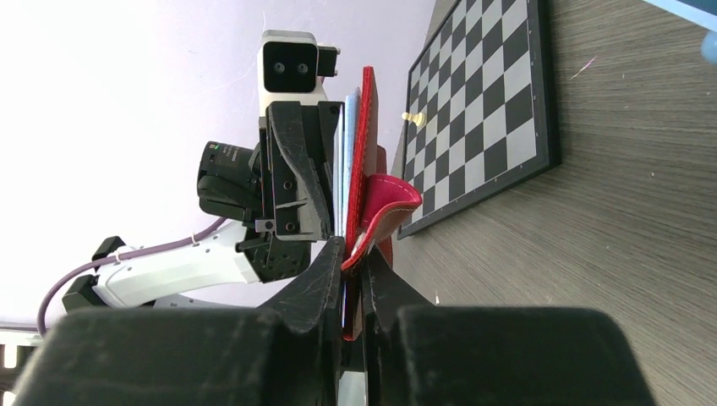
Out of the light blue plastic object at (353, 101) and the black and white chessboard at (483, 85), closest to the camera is the light blue plastic object.
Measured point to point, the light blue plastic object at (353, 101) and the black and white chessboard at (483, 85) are thirty-two centimetres apart.
